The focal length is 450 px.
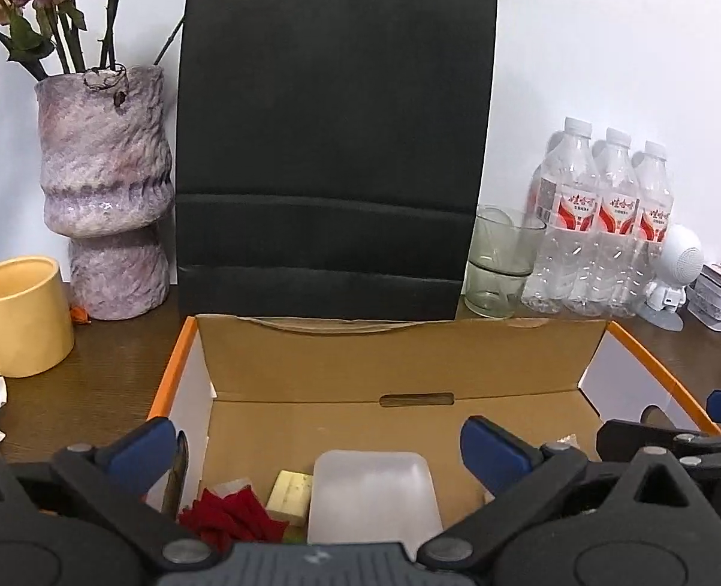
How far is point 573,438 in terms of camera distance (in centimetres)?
30.8

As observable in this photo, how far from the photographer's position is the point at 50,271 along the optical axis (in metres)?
0.336

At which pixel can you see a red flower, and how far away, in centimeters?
(229, 520), 17.0 centimeters

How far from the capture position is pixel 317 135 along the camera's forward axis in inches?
13.56

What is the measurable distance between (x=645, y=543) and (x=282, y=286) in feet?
1.184

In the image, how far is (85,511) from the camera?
66mm

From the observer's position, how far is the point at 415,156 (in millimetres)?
355

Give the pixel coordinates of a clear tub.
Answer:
(373,493)

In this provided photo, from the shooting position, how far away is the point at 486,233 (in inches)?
17.60

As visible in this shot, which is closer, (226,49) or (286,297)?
(226,49)

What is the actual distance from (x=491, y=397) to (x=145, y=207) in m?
0.339

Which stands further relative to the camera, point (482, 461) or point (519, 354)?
point (519, 354)

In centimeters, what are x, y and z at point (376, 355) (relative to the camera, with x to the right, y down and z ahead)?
(1.2, 4.4, 31.4)

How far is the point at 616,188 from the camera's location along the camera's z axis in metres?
0.450

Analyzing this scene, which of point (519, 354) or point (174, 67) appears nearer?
point (519, 354)

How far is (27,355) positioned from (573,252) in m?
0.560

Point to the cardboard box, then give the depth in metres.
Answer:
[382, 364], 0.319 metres

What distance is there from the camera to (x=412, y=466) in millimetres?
225

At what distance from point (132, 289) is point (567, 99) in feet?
1.697

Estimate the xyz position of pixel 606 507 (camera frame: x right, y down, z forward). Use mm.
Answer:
(45, 38, 66)
